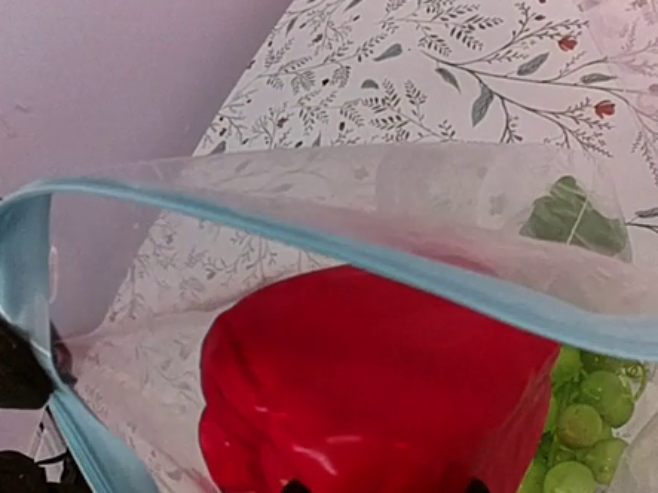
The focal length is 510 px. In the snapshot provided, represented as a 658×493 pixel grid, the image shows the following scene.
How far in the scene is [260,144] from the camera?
52.0 centimetres

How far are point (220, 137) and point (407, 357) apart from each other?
1.714 feet

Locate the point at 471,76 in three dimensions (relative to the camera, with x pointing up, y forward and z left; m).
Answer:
(0.141, 0.391, -0.116)

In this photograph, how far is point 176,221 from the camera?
560 millimetres

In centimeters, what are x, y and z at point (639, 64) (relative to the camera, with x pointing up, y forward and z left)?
(13.4, 30.3, -22.3)

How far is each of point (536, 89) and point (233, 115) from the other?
13.98 inches

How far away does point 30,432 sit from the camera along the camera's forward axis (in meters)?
0.603

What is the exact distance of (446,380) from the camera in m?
0.090

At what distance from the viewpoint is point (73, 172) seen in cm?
54.5

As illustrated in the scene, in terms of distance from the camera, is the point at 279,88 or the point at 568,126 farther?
the point at 279,88

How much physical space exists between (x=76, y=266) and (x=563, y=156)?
0.541 meters

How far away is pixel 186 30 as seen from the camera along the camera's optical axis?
1.934 feet

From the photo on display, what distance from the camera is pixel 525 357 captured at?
10.0 cm

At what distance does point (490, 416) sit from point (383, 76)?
0.413 m

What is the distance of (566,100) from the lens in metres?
0.330

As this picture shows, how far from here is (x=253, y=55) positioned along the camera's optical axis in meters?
0.668

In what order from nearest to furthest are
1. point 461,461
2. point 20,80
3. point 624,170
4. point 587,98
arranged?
point 461,461 → point 624,170 → point 587,98 → point 20,80

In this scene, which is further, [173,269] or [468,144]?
[173,269]

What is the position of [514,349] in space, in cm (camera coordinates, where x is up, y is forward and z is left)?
(-2.2, 9.9, -3.9)

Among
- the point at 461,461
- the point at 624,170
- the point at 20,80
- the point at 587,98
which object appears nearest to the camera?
the point at 461,461

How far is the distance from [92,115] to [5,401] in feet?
1.810

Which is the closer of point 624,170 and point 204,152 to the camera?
point 624,170

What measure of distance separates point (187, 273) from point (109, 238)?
155 mm
